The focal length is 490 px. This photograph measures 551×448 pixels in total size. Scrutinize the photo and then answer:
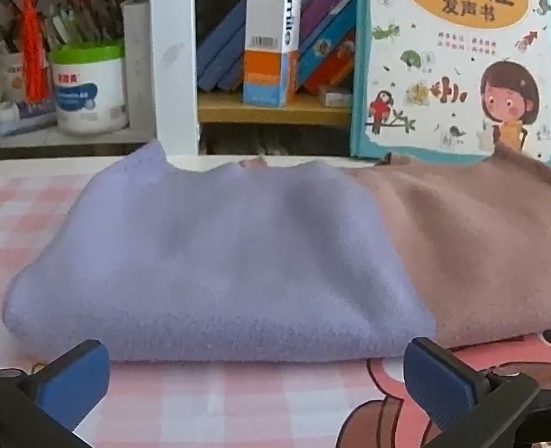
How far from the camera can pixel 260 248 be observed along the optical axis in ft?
0.87

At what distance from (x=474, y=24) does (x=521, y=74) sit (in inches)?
2.87

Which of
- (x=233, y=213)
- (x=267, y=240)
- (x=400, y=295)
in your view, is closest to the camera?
(x=400, y=295)

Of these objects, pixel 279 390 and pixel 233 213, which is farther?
pixel 233 213

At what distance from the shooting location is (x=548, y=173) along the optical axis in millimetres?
362

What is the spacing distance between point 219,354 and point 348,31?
1.374 feet

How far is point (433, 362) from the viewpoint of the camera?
11.1 cm

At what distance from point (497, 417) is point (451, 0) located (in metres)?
0.48

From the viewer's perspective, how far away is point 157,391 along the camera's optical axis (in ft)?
0.66

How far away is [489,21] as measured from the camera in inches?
17.81

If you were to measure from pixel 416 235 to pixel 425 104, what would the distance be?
0.23m

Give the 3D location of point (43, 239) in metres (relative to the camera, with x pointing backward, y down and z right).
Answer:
(-0.315, 0.011, -0.161)

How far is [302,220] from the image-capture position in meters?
0.29

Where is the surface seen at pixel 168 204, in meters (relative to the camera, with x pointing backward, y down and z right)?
(-0.310, -0.012, -0.068)

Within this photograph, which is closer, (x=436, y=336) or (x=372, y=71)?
(x=436, y=336)

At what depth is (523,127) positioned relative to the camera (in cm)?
46.4

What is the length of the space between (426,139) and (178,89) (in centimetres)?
24.4

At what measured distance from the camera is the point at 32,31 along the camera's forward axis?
434 mm

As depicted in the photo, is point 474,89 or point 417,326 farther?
point 474,89

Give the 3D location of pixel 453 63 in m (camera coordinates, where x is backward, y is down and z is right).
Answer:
(-0.458, -0.162, 0.181)

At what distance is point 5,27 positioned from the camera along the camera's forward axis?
0.56 meters

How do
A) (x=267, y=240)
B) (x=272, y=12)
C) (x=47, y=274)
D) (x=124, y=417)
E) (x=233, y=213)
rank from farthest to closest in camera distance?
(x=272, y=12)
(x=233, y=213)
(x=267, y=240)
(x=47, y=274)
(x=124, y=417)
